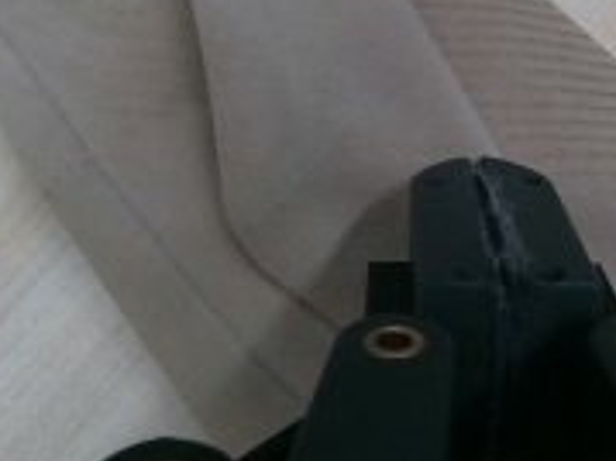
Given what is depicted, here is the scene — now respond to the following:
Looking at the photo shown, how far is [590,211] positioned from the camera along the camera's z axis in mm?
103

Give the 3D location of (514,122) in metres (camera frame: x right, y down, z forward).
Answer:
(0.032, -0.017, 0.112)

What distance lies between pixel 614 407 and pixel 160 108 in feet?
0.255

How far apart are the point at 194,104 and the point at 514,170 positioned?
49 millimetres

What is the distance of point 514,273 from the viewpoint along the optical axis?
0.080 metres

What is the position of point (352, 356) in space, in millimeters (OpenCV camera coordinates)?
(4, 12, 72)

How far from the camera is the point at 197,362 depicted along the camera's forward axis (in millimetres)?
97

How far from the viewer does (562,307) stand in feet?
0.250

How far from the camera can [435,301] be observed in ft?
0.258

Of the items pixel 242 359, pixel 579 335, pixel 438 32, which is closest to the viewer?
pixel 579 335

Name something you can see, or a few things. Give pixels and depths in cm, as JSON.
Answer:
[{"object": "fabric", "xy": [369, 73], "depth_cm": 11.1}]

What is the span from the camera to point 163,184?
108 millimetres

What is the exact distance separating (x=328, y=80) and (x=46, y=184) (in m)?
0.042

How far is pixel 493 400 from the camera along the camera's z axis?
8.0 cm

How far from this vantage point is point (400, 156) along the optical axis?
0.106 m

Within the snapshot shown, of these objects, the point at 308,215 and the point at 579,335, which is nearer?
the point at 579,335

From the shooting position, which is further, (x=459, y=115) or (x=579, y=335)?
(x=459, y=115)

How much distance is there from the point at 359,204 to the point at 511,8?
4.5cm
